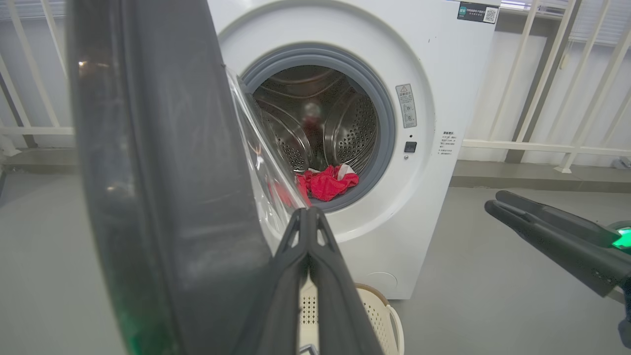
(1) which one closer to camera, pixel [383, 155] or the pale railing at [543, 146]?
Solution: Pixel [383, 155], I think.
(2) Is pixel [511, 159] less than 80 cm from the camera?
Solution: no
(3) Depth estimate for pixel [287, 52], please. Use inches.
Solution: Estimated at 15 in.
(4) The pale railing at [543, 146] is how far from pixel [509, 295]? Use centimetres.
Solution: About 119 cm, straight-line.
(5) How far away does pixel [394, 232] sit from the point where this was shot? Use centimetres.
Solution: It's about 54 cm away.
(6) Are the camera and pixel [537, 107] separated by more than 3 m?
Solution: no
